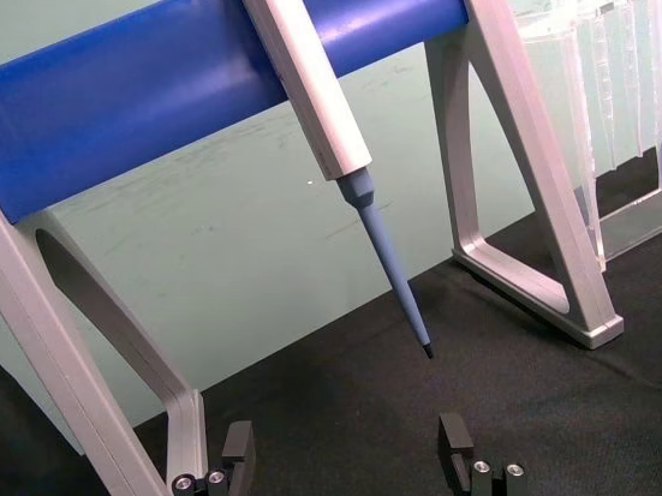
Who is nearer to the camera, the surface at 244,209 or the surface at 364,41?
surface at 364,41
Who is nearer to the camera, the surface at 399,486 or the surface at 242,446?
surface at 242,446
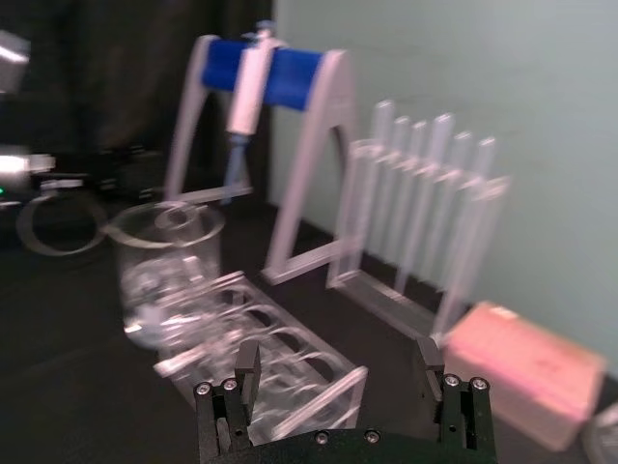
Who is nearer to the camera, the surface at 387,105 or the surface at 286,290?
surface at 387,105
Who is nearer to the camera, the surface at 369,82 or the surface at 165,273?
surface at 165,273
